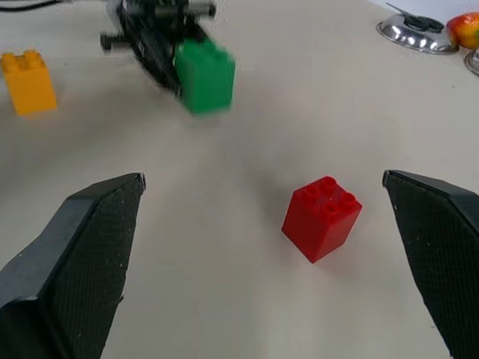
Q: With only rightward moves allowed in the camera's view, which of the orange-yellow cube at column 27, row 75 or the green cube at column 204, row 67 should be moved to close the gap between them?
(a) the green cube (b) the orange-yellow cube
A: b
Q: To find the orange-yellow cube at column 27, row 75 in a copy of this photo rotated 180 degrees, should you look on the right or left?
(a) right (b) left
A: a
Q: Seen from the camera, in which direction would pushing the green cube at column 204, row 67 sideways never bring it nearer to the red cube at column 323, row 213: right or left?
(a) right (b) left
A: b
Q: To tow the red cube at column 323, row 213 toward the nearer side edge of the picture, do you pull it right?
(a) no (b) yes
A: b
